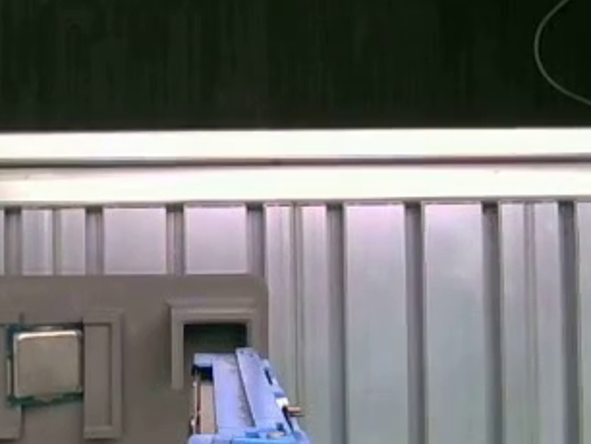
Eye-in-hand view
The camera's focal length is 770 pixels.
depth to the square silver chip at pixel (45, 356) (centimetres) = 35.5
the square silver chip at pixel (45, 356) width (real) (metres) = 0.033
